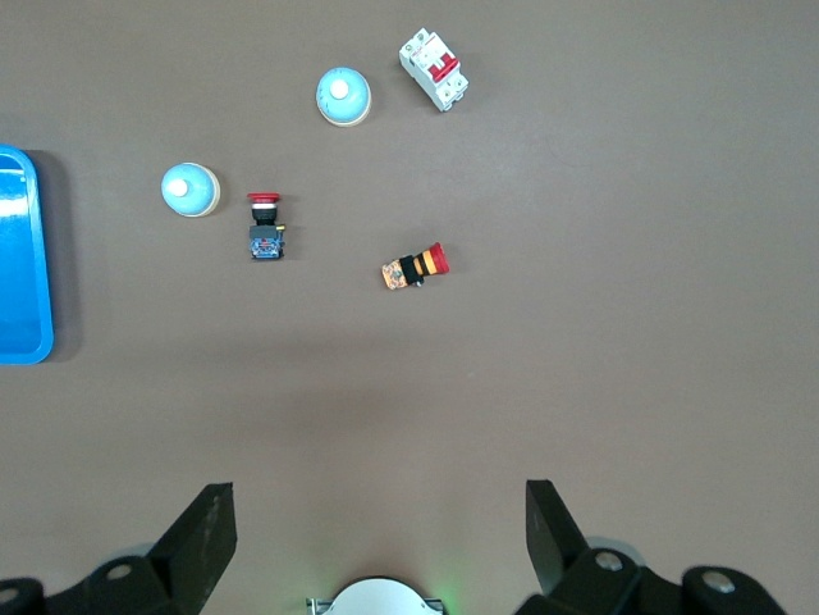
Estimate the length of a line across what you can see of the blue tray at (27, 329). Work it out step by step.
Actual span ≈ 25.0 cm
Edge pixels: (26, 156), (26, 364)
Apparent span = 364 - 156 = 208 px
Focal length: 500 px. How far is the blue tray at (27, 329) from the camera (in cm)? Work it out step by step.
Depth = focal length × actual span / apparent span = 500 × 25.0 / 208 = 60.1 cm
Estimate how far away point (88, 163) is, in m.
0.602
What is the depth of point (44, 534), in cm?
67.9
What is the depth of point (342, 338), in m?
0.633
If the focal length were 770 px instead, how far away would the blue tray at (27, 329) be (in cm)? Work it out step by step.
Depth = focal length × actual span / apparent span = 770 × 25.0 / 208 = 92.5 cm
